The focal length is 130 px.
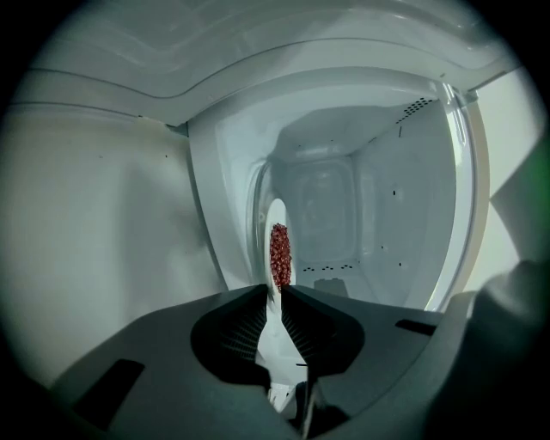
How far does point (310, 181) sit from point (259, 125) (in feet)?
0.751

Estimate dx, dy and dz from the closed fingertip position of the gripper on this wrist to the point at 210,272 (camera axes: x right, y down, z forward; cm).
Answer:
(-7.7, 0.2, 1.5)

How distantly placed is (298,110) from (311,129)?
0.104m

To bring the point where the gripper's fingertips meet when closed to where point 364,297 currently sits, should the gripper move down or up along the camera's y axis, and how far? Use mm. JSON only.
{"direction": "down", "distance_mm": 99}

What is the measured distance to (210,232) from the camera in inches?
4.18

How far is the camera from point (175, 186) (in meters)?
0.095

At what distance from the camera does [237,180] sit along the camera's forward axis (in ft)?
0.362

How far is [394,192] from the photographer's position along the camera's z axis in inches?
6.32

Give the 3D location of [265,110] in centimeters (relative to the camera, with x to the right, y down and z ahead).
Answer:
(-0.7, -7.9, 7.6)

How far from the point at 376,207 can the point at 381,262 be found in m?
0.112

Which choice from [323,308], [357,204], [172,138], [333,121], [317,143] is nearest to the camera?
[323,308]

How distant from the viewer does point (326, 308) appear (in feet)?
0.201

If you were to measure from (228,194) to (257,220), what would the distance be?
1.84 inches

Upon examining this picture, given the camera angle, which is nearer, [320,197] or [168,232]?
[168,232]

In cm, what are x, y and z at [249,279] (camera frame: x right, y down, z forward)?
(-2.5, 5.6, 11.7)

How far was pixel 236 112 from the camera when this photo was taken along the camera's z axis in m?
0.074

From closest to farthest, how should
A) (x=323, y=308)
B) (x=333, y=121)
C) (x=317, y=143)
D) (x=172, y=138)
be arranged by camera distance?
(x=323, y=308) < (x=172, y=138) < (x=333, y=121) < (x=317, y=143)

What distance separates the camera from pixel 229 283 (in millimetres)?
119

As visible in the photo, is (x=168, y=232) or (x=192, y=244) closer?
(x=168, y=232)

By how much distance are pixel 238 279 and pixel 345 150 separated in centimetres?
30.1

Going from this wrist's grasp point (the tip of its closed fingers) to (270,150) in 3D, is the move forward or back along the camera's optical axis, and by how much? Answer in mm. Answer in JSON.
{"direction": "forward", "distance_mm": 65}

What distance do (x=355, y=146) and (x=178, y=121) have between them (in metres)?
0.269

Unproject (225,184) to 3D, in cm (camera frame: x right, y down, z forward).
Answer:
(-3.9, -2.9, 9.6)

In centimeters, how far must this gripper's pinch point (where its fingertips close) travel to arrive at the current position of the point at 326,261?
27.0

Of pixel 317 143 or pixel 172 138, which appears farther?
pixel 317 143

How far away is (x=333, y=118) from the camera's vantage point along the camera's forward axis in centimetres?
11.9

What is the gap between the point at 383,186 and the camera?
0.185 metres
